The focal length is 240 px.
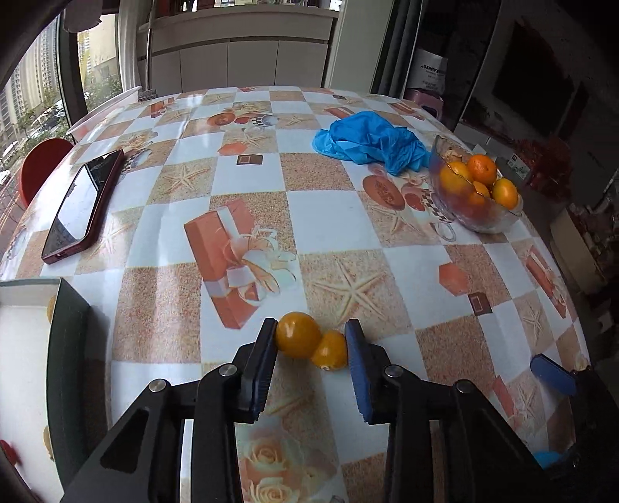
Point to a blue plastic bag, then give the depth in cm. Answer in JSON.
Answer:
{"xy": [371, 143], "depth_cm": 22.4}

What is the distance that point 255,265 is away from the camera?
0.150 m

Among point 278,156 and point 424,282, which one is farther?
point 278,156

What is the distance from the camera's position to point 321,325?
5.28 inches

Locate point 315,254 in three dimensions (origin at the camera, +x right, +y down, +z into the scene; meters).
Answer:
(0.002, -0.007, 0.162)

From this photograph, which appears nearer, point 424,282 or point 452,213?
point 424,282

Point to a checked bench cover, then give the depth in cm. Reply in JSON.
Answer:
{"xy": [328, 217], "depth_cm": 18.4}

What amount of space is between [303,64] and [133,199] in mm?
1417

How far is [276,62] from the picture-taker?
3.272ft

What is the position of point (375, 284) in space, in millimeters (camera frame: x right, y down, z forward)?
(42, 13, 155)

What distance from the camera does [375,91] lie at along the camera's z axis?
1.143 m

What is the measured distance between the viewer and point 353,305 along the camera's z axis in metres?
0.144

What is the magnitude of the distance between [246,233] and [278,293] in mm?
53

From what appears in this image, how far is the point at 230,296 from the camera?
0.445 feet

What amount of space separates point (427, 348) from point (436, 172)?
0.166 m

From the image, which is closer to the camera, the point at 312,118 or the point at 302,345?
the point at 302,345

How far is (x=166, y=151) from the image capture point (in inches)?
8.58

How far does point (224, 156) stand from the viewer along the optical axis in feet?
0.711

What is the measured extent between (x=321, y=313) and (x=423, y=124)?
436 mm
